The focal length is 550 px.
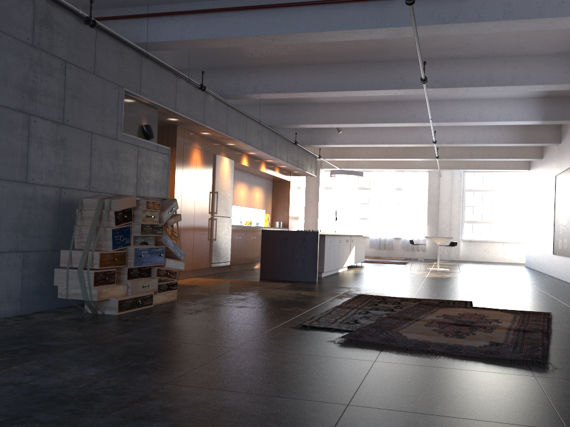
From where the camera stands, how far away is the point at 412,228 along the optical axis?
23242 mm

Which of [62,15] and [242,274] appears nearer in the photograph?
[62,15]

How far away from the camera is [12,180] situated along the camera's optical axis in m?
5.50

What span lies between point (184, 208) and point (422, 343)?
6248 mm

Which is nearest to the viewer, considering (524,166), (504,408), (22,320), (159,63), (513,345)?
(504,408)

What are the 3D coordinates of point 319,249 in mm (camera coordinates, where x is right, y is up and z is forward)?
(733, -765, 11537)

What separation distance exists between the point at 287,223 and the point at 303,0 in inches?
384

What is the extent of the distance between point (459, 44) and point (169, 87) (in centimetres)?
453

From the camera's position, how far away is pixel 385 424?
2.68 meters

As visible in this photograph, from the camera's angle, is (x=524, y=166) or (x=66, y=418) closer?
(x=66, y=418)

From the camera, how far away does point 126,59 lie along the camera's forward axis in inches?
288

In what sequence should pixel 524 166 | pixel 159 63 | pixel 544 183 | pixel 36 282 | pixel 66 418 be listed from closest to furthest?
pixel 66 418, pixel 36 282, pixel 159 63, pixel 544 183, pixel 524 166

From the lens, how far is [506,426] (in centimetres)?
270

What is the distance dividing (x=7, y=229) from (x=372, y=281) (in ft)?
23.5

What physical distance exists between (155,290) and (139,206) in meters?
1.04

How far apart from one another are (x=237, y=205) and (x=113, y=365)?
1024 cm

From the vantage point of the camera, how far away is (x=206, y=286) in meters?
8.94

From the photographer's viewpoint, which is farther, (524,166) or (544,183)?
(524,166)

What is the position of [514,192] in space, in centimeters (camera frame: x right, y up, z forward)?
(948, 86, 2246)

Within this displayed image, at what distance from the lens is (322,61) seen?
9.79 meters

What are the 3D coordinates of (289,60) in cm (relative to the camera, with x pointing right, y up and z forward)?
(9, 271, 980)

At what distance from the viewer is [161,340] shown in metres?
4.57

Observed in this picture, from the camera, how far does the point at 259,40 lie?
7.40m
